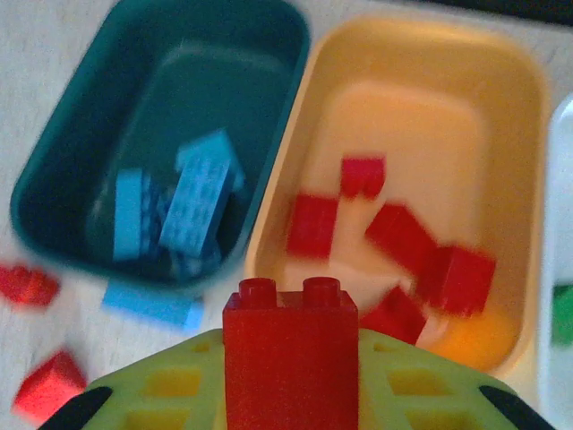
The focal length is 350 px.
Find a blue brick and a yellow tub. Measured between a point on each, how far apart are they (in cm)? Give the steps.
Blue brick: pixel (177, 311), depth ≈ 23.6 cm
Yellow tub: pixel (446, 98), depth ≈ 29.9 cm
Offset in the image plane ≈ 26.8 cm
Depth offset = 29.9 − 23.6 = 6.3 cm
Total distance = √(offset in the image plane² + depth offset²) = √(26.8² + 6.3²) = 27.5 cm
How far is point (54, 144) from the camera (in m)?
0.25
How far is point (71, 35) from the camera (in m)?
0.36
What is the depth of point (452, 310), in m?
0.22
